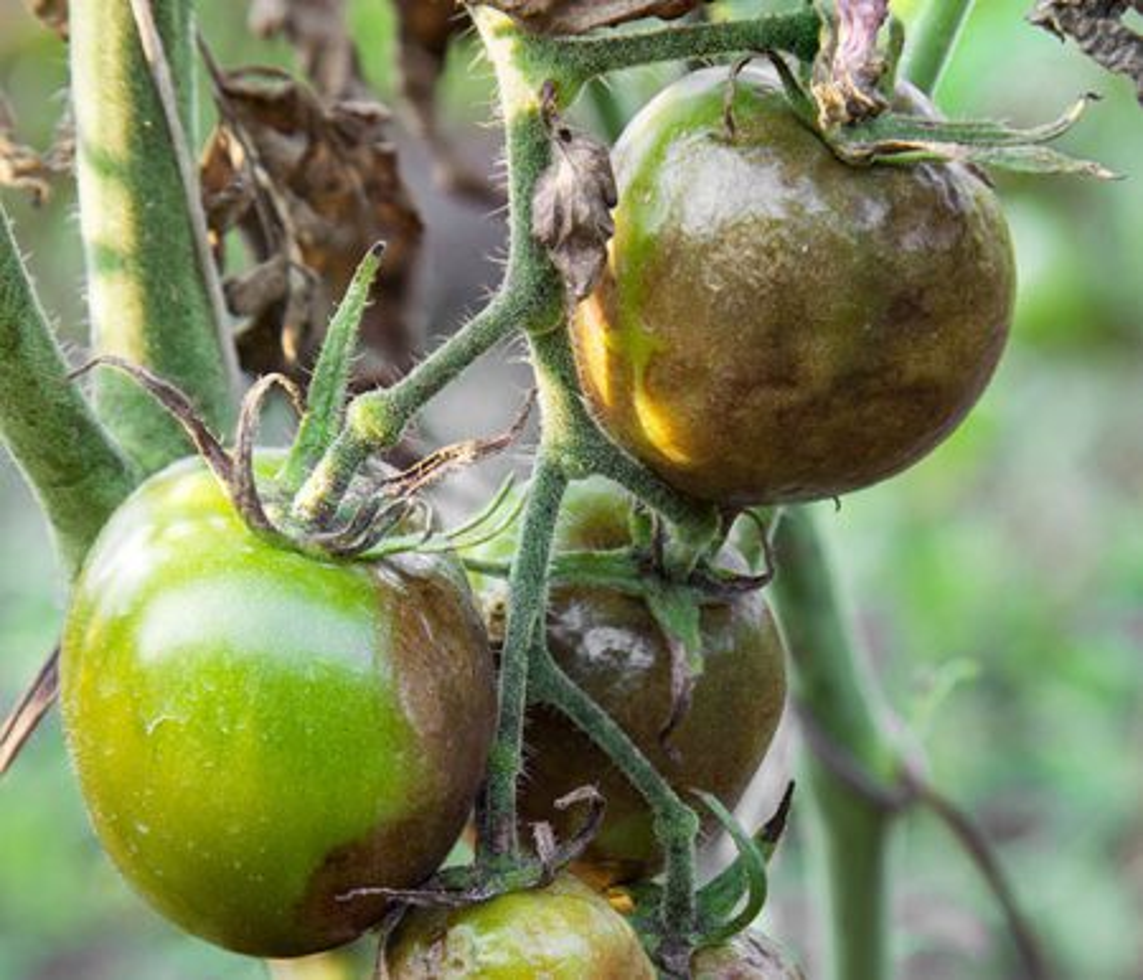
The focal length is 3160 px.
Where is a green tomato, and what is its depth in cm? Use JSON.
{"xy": [270, 719], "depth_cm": 36.7}
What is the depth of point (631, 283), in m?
0.382
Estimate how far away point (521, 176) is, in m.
0.372
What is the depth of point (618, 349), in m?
0.385
